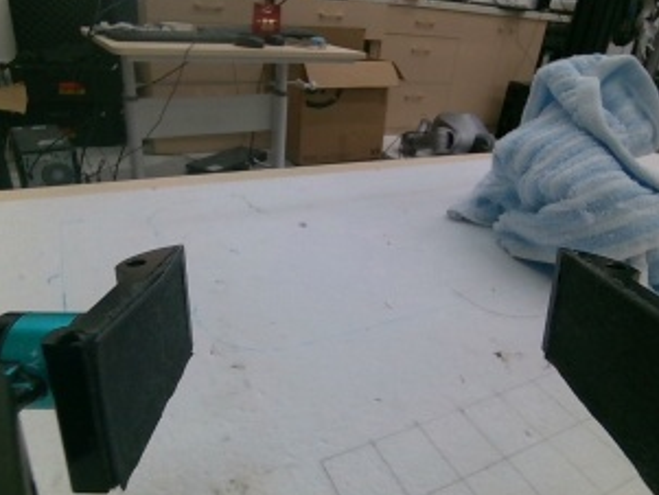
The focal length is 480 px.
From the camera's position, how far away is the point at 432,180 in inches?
16.63

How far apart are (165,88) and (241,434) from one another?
6.345ft

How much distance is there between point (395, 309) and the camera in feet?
0.773

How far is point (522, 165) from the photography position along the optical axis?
0.975 feet

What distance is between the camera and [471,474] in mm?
154

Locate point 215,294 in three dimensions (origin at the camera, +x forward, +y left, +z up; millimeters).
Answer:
(233, 56, -23)

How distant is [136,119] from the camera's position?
1.652 m

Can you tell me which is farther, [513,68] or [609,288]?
[513,68]

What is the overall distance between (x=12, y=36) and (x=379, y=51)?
5.645 ft

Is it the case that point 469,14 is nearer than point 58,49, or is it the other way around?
point 58,49

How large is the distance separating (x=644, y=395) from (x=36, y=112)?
2583 mm

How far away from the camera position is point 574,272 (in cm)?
8.8

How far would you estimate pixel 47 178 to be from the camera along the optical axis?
1393mm

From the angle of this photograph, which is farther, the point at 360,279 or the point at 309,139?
the point at 309,139

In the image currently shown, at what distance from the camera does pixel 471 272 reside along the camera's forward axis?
0.906 ft

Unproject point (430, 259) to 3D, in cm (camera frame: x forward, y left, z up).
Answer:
(28.7, -6.0, -0.7)

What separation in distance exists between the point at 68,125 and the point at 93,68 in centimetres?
28.8

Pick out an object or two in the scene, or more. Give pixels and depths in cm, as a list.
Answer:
- towel [605, 198]: 25.1 cm
